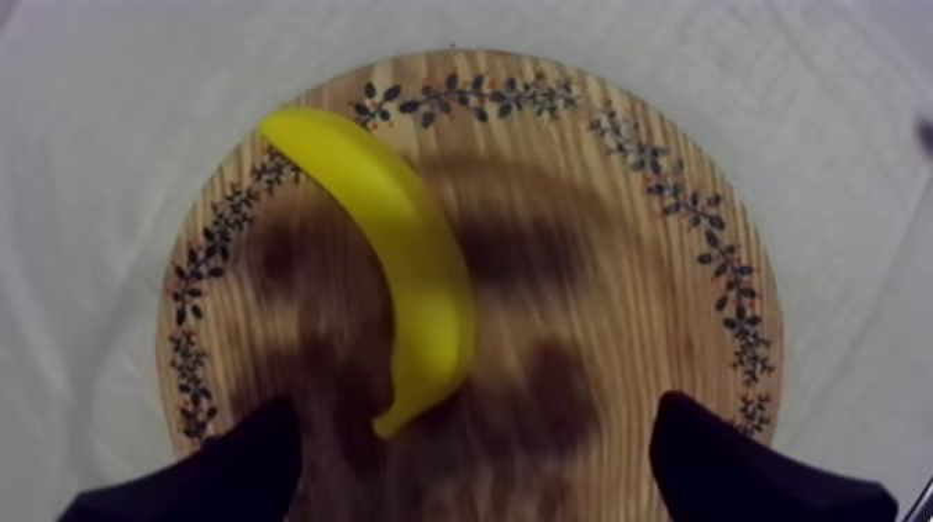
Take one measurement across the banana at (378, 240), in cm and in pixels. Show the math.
Real span ≈ 14.1 cm
Edge pixels: (330, 113), (440, 400)
Span in the image = √((440 − 330)² + (400 − 113)²) = 307 px
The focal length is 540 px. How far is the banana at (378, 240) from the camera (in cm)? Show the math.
Depth = focal length × real span ÷ span in the image = 540 × 14.1 ÷ 307 = 24.8 cm
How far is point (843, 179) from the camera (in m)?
0.238
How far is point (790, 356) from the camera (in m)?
0.245
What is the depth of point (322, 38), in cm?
25.1
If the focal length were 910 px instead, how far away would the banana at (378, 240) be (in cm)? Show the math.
Depth = focal length × real span ÷ span in the image = 910 × 14.1 ÷ 307 = 41.8 cm
